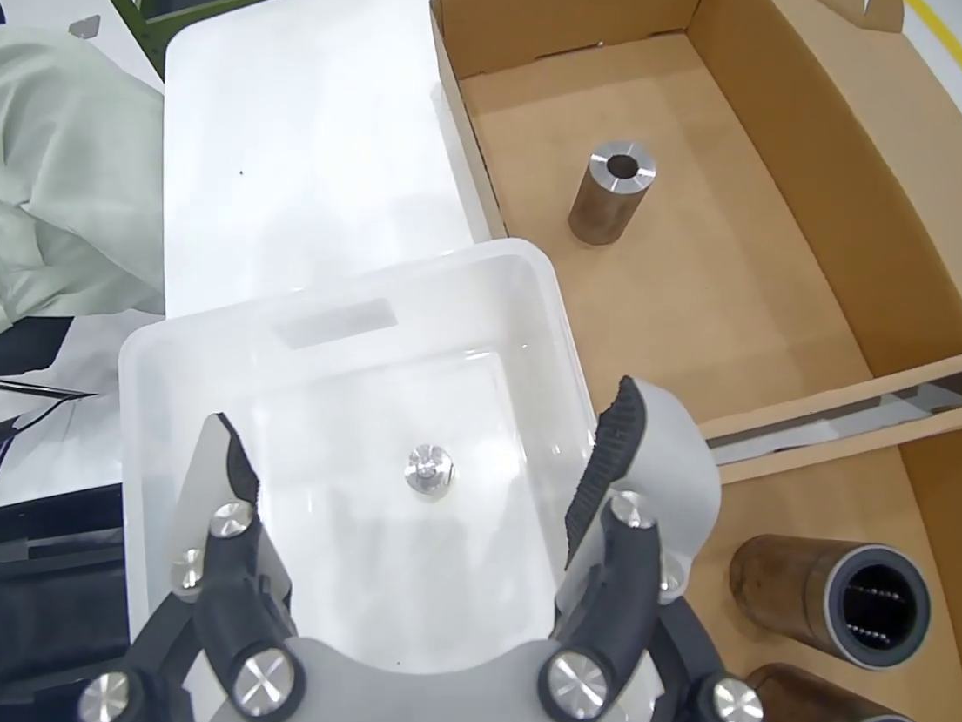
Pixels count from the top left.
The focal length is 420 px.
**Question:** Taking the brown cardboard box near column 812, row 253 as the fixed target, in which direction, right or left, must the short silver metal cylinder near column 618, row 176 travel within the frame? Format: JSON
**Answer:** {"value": "right"}

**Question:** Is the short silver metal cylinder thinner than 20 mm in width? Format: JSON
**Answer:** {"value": false}

